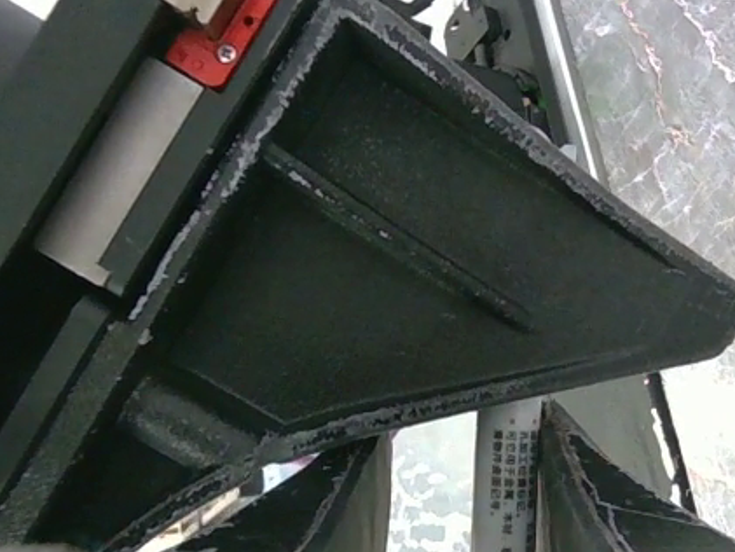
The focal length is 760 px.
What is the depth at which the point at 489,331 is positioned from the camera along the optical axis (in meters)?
0.113

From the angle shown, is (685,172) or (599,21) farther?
(599,21)

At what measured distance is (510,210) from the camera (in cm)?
11.2

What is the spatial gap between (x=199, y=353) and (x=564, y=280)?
5.4cm

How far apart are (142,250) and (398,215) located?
3.4 centimetres

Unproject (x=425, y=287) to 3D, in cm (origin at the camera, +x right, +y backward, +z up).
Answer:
(0.9, -11.1, -0.2)

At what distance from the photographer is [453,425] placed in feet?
1.450

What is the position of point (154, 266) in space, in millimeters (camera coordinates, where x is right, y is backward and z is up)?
(-26, -100, 1)

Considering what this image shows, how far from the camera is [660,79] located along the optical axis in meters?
0.317

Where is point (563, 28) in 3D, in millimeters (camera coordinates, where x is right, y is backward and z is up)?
(100, -381, 125)

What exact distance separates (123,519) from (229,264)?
0.123ft

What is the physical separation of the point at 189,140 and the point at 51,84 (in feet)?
0.053

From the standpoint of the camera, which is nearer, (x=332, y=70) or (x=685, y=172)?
(x=332, y=70)

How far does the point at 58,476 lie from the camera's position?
9.8 cm

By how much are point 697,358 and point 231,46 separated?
3.27 inches

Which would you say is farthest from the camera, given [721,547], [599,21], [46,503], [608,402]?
[599,21]

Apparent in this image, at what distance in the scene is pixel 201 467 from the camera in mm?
105

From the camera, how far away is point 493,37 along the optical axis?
42.0 cm

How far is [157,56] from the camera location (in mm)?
101

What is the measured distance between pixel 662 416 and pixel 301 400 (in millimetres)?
239

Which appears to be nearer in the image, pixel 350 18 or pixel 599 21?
pixel 350 18

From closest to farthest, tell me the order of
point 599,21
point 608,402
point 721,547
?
point 721,547
point 608,402
point 599,21

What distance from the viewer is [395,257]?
110 millimetres
